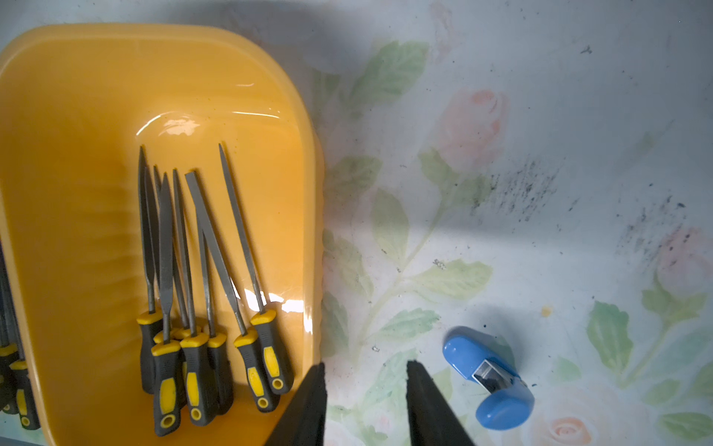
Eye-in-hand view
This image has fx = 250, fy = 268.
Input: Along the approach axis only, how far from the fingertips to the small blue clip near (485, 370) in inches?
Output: Around 2.2 inches
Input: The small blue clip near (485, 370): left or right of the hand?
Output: Right
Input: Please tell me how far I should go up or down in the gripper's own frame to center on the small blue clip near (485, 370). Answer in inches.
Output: Down by 2.8 inches
